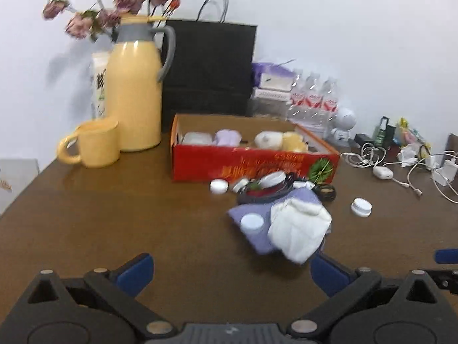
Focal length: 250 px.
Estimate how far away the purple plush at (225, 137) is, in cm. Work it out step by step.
Physical size: about 6.1 cm
Opposite edges: (214, 137), (241, 138)
Size in pixels = sqrt((241 - 214)^2 + (138 - 137)^2) = 27 px
Depth = focal length * physical size / size in pixels = 250 * 6.1 / 27 = 56.5 cm
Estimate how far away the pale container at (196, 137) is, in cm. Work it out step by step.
Physical size: about 6.6 cm
Opposite edges: (182, 138), (213, 139)
Size in pixels = sqrt((213 - 182)^2 + (139 - 138)^2) = 31 px
Depth = focal length * physical size / size in pixels = 250 * 6.6 / 31 = 53.2 cm
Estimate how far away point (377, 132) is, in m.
0.830
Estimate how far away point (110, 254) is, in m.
0.268
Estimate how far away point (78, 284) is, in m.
0.080
